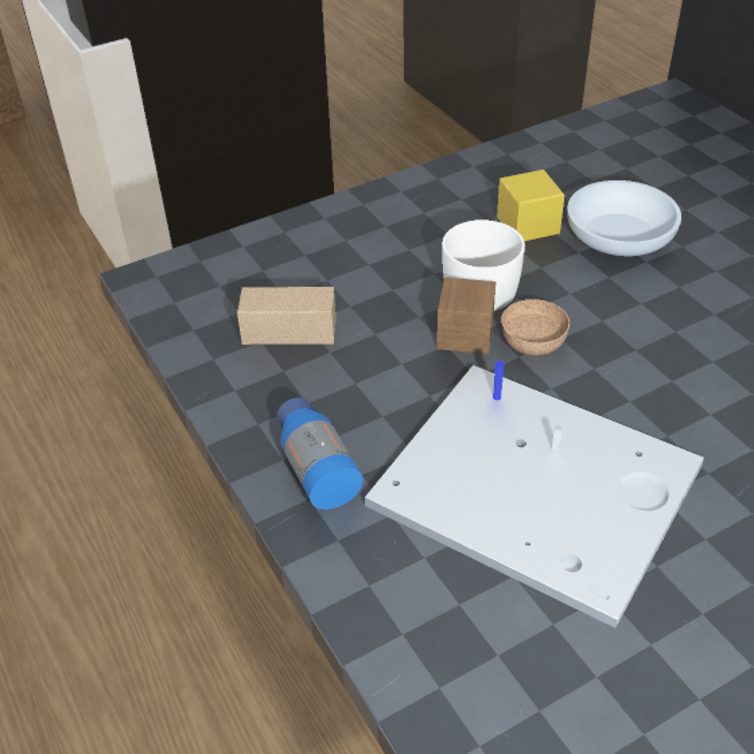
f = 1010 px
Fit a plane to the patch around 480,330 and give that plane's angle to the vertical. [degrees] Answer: 0
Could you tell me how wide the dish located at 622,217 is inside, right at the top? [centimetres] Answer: 10.5
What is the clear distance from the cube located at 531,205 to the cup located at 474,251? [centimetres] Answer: 4.6
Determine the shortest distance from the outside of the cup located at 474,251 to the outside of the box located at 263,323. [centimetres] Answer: 10.8
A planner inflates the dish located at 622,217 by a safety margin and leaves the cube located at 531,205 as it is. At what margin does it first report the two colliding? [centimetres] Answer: 0.5
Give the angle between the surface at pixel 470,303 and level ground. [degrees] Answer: 0
